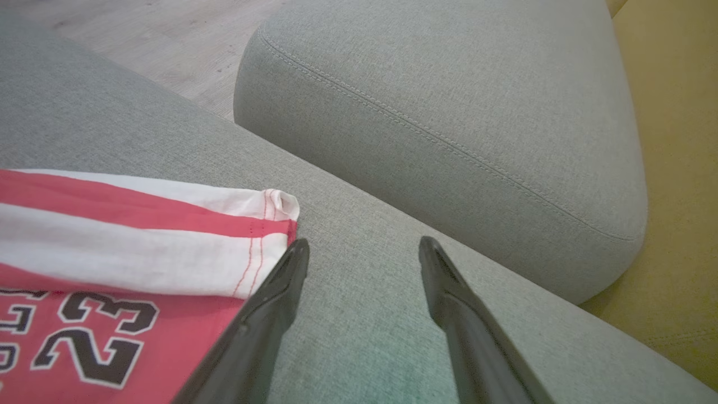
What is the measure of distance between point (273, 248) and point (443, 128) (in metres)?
0.238

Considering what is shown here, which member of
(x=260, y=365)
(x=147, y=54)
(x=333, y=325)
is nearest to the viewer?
(x=260, y=365)

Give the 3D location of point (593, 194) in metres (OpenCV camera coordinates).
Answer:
(0.250, -0.032, 0.290)

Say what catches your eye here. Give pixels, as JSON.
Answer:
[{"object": "garment", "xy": [111, 242]}]

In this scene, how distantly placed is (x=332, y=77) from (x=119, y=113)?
0.200 meters

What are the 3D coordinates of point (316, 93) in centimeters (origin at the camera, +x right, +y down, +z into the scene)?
(-4.8, -14.7, 30.9)

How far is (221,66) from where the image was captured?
2.559 feet

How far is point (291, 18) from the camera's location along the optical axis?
1.066 ft

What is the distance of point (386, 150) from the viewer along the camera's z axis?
30.9cm

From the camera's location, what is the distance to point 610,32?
0.590 metres

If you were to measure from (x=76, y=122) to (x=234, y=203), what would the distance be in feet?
0.374

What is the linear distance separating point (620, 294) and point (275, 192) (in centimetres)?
42.9

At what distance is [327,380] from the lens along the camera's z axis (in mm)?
117

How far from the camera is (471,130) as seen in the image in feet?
0.955

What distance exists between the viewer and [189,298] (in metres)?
0.113

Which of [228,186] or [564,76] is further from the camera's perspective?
[564,76]

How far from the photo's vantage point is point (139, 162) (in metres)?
0.154

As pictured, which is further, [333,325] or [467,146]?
[467,146]
